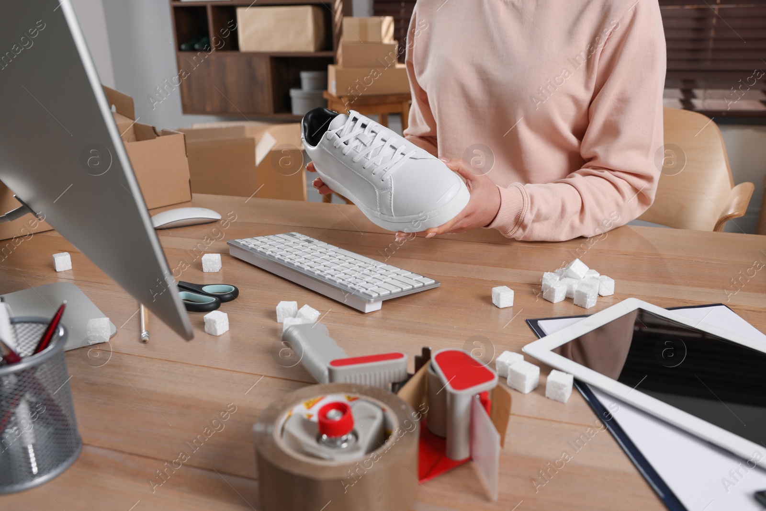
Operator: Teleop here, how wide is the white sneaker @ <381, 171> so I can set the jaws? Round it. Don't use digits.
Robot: four inches
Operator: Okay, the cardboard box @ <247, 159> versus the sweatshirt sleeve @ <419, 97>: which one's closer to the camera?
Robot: the sweatshirt sleeve
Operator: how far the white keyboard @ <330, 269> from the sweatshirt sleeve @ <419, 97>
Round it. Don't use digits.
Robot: twenty-three inches
